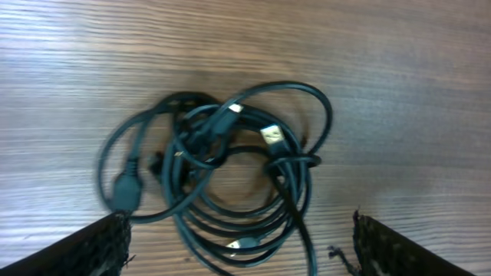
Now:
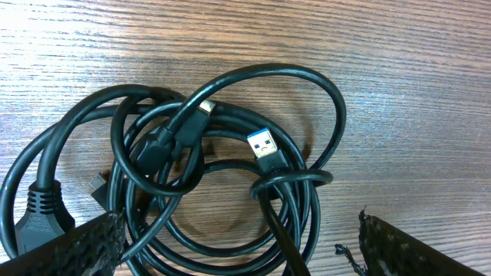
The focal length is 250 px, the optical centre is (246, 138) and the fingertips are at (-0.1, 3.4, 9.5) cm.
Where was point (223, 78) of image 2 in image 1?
[249, 90]
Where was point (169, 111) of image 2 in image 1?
[208, 110]
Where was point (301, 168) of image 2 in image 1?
[298, 153]
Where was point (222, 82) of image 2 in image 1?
[247, 93]
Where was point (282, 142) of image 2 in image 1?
[286, 134]
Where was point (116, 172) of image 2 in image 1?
[169, 152]
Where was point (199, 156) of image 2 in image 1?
[227, 142]
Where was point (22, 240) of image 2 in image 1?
[116, 193]
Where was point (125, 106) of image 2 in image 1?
[180, 106]
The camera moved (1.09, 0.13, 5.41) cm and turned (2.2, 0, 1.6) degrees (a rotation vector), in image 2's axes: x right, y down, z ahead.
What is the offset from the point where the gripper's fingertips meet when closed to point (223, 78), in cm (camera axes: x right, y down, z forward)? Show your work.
Match in image 1: (249, 90)
Lens distortion: small
Without the rotation = (249, 90) rotated by (-2.2, 0, -1.6) degrees = (248, 100)
Parallax in x = 248 - 223 = 25 px
Pixels from centre = 248 - 246 = 2 px
Depth = (focal length · move right - pixels from centre · move ahead) / parallax = (250 · 1.09 - 2 · 5.41) / 25 = (272.5 - 10.82) / 25 = 261.68 / 25 = 10.5 cm
Right of the camera = (x - centre x) · depth / focal length = (223 - 246) · 10.5 / 250 = -1.0 cm
Down from the camera = (y - centre y) · depth / focal length = (78 - 138) · 10.5 / 250 = -2.5 cm
Offset = (right, down, depth) - fingertips = (-1.0, -2.5, 10.5) - (-0.1, 3.4, 9.5) = (-0.9, -5.9, 1.0) cm
Between the fingers? no
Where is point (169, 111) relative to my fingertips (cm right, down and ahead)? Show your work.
Match in image 1: (208, 110)
Lens distortion: small
Without the rotation = (208, 110) rotated by (-2.2, 0, -1.6) degrees = (208, 121)
Parallax in x = 208 - 169 = 39 px
Pixels from centre = 208 - 246 = -38 px
Depth = (focal length · move right - pixels from centre · move ahead) / parallax = (250 · 1.09 - (-38) · 5.41) / 39 = (272.5 - (-205.58)) / 39 = 478.08 / 39 = 12.3 cm
Right of the camera = (x - centre x) · depth / focal length = (169 - 246) · 12.3 / 250 = -3.8 cm
Down from the camera = (y - centre y) · depth / focal length = (111 - 138) · 12.3 / 250 = -1.3 cm
Offset = (right, down, depth) - fingertips = (-3.8, -1.3, 12.3) - (-0.1, 3.4, 9.5) = (-3.7, -4.7, 2.8) cm
Between the fingers? no
